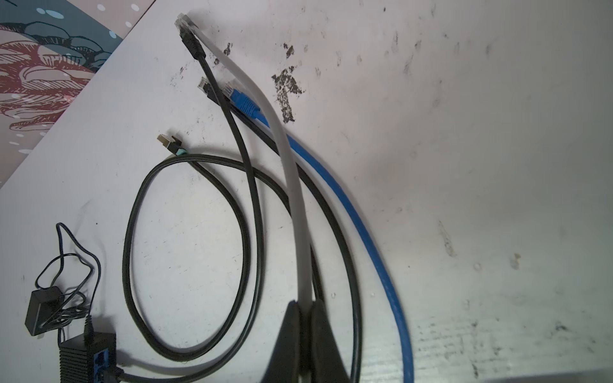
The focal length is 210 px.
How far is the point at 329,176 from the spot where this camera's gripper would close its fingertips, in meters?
0.092

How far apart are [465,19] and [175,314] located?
34.1 centimetres

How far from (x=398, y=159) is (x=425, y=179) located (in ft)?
0.070

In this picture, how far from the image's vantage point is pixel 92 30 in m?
0.324

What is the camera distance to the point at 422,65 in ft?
0.477

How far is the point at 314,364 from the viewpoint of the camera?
0.210 feet

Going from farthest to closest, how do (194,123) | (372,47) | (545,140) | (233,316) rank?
(194,123) → (233,316) → (372,47) → (545,140)

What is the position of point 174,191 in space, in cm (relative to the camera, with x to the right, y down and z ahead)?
(-14.5, 0.3, 23.9)

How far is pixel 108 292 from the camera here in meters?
0.278

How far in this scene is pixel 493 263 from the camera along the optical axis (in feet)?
0.405

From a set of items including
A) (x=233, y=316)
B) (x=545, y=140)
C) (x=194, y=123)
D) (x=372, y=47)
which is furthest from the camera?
(x=194, y=123)

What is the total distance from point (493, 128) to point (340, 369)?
146 mm

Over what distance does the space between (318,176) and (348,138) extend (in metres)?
0.035

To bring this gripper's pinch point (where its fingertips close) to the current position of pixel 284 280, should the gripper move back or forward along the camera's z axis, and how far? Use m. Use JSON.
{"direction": "forward", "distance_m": 0.082}

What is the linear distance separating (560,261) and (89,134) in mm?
523

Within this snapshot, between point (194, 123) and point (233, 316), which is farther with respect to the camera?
point (194, 123)

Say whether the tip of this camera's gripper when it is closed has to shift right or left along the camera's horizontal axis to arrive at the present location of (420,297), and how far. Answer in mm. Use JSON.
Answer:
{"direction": "right", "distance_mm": 74}

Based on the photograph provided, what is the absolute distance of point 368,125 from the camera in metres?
0.157

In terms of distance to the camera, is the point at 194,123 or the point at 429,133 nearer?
the point at 429,133

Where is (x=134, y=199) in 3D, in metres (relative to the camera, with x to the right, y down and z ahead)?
(-0.215, 0.013, 0.270)

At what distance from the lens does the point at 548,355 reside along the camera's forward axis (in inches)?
4.41

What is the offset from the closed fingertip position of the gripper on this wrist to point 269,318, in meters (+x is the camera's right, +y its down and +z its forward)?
(-0.029, 0.051, 0.086)

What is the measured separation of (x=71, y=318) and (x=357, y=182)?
41.7cm

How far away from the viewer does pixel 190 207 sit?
22.7 cm

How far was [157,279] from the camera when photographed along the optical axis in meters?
0.241

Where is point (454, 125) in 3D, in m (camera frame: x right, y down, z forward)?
(0.094, -0.037, 0.136)

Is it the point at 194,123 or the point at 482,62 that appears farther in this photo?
the point at 194,123
